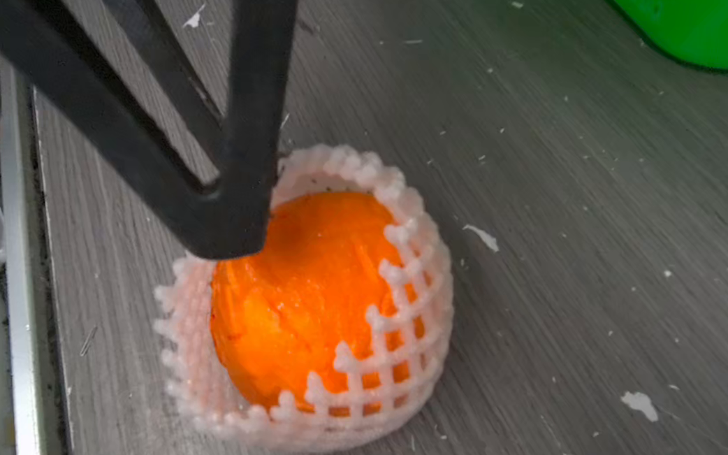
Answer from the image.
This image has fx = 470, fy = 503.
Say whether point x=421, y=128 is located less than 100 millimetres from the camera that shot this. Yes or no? no
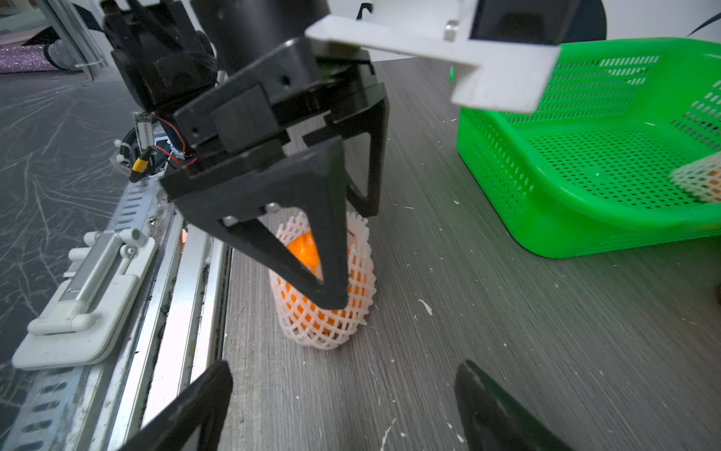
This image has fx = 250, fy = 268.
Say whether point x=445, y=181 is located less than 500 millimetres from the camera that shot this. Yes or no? yes
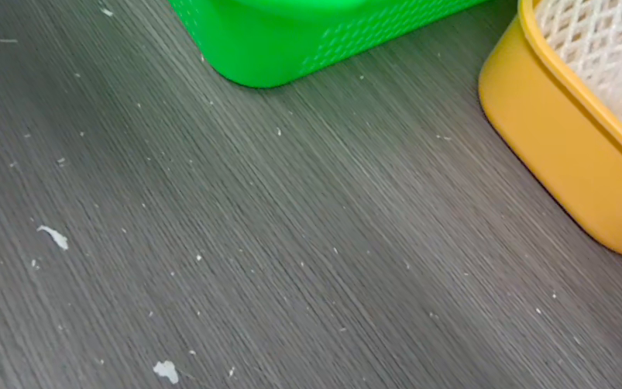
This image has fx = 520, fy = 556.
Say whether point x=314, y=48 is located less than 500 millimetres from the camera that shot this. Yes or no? yes
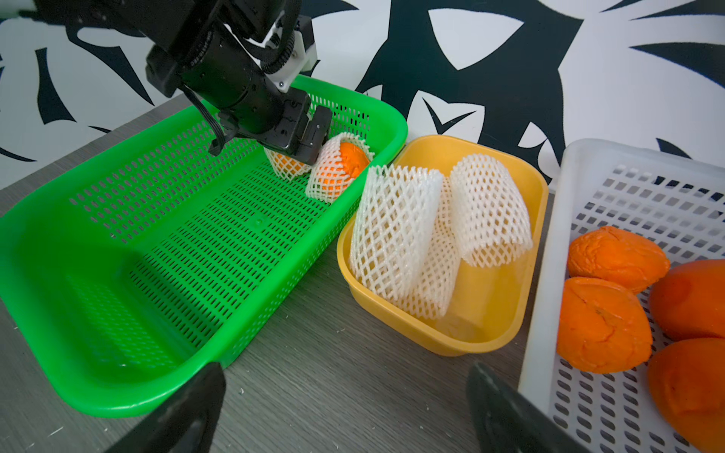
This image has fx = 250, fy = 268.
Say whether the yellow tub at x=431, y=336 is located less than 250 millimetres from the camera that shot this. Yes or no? yes
